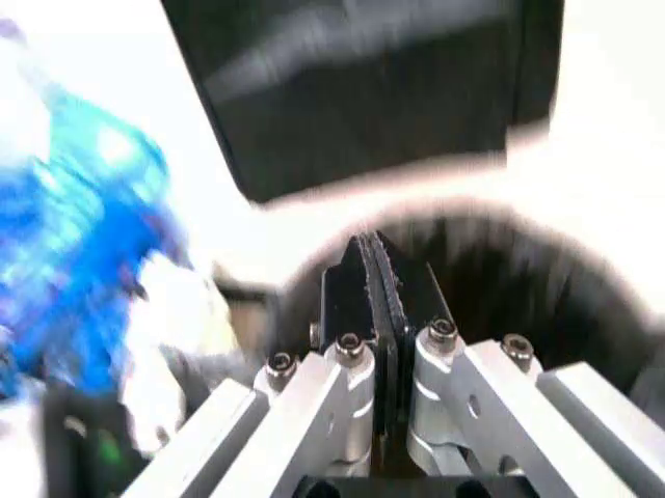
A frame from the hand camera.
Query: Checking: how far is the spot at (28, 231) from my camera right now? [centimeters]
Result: around 52.9 centimeters
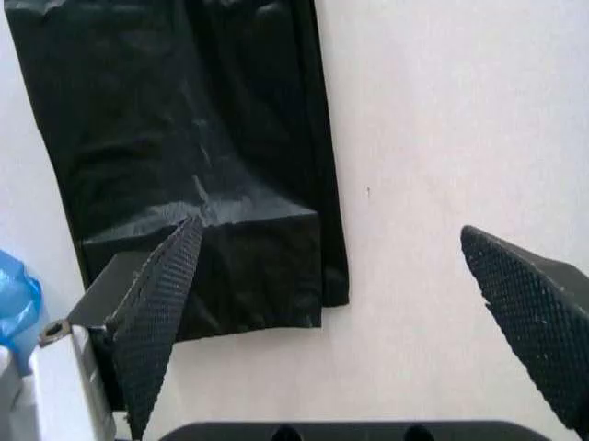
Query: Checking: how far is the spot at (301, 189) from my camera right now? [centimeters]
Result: around 38.4 centimeters
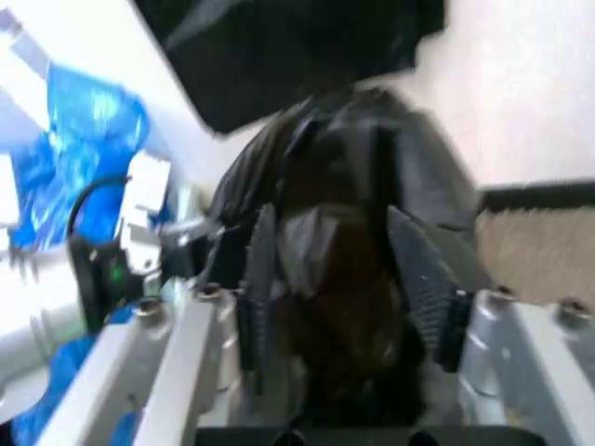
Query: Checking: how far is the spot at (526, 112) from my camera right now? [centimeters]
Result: around 44.0 centimeters
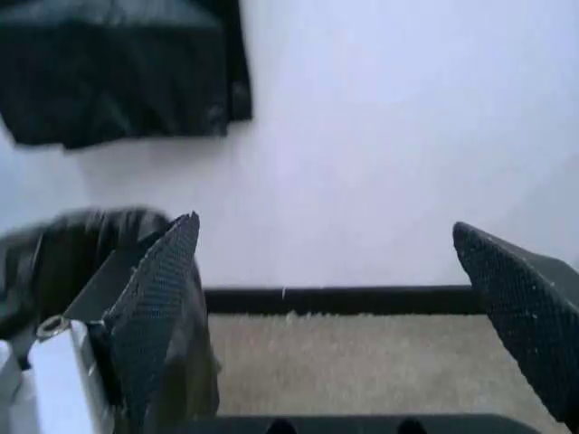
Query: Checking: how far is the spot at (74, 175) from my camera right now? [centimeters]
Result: around 56.7 centimeters
